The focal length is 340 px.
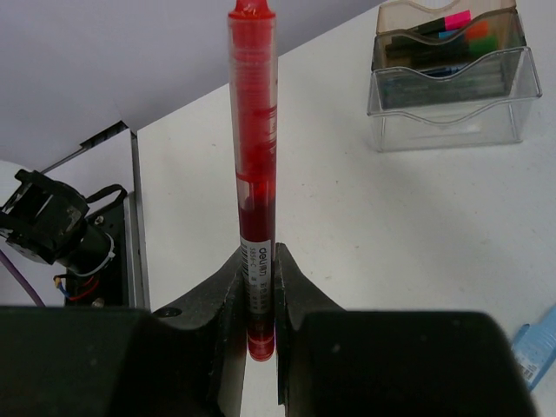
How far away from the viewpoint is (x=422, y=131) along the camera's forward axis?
1.280ft

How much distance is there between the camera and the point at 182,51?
618 mm

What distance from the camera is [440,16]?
0.485 metres

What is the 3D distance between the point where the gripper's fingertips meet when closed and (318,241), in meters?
0.233

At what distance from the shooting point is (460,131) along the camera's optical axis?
385 mm

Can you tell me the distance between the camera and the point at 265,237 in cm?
9.1

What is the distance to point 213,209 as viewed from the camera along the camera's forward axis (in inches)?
18.10

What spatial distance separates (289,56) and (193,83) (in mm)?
196

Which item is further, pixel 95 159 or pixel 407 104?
pixel 95 159

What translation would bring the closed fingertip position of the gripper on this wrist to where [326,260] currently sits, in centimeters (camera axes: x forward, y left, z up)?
(21.1, -5.7, -3.3)

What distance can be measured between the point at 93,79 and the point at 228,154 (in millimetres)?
307

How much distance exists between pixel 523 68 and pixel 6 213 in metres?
0.559

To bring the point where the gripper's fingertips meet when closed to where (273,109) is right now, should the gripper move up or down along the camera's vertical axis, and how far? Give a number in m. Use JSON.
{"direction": "up", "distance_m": 0.039}

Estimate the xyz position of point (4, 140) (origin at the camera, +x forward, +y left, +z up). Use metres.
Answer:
(0.625, 0.509, 0.136)

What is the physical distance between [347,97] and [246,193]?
46.5 centimetres

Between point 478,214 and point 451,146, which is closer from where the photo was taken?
point 478,214

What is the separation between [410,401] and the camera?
29 mm

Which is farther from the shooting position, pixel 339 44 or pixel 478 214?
pixel 339 44

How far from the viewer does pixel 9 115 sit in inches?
23.52

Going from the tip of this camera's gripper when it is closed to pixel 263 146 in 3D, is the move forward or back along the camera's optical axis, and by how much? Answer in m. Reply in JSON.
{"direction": "back", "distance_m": 0.074}

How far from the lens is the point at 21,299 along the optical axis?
19.24 inches

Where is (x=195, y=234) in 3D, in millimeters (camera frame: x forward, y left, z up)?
(444, 109, -28)

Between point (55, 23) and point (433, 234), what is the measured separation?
62.8 cm

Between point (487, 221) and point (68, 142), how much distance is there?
2.365ft

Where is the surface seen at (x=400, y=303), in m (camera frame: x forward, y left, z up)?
(0.310, -0.112, -0.082)

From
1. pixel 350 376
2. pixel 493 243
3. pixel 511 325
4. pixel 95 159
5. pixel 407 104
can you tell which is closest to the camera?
pixel 350 376

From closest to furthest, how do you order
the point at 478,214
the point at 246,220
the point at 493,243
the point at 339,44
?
the point at 246,220 → the point at 493,243 → the point at 478,214 → the point at 339,44
